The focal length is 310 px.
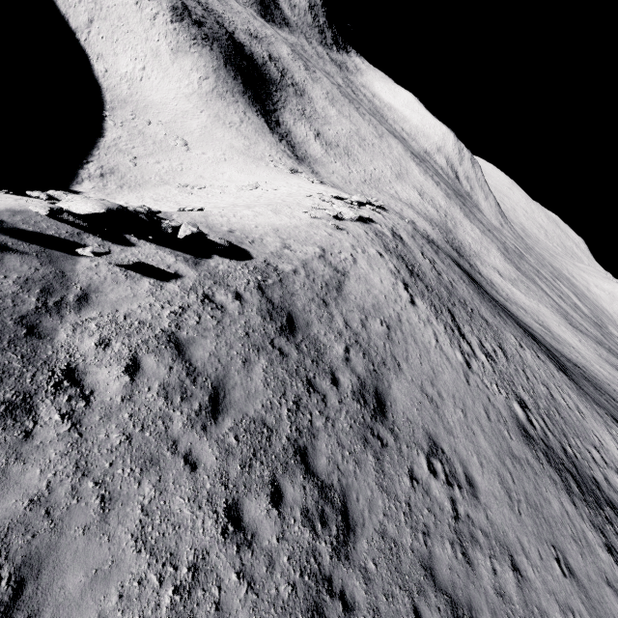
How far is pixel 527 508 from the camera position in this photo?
11.6 meters

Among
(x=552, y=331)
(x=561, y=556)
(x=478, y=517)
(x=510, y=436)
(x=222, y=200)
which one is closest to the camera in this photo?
(x=478, y=517)

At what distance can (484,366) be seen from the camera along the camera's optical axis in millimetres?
18500

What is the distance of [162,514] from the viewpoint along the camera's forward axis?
531 centimetres

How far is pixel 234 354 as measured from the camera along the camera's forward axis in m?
8.41

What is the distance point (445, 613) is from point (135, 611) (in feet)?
22.1

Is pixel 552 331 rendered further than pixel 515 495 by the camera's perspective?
Yes

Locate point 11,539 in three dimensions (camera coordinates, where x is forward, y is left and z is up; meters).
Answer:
(4.20, 4.05, -3.13)

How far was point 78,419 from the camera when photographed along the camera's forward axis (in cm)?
549

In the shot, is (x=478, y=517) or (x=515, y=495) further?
(x=515, y=495)

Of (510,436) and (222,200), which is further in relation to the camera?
(222,200)

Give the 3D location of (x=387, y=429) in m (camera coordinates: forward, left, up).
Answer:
(10.00, -2.55, -3.89)

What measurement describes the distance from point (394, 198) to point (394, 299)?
7048cm

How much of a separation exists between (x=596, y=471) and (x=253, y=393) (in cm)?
2189

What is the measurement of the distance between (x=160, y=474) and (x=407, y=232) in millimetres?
29671

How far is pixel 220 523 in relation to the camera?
5707 mm

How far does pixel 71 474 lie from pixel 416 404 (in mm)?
10569

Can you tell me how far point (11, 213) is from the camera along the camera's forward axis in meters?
8.38

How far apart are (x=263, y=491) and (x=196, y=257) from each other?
8160 millimetres

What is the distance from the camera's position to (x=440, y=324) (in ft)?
61.8

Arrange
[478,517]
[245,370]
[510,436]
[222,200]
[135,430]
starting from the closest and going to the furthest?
[135,430] < [245,370] < [478,517] < [510,436] < [222,200]

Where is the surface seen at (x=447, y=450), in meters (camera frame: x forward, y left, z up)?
(11.09, -4.97, -5.08)

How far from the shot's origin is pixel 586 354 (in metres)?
60.8
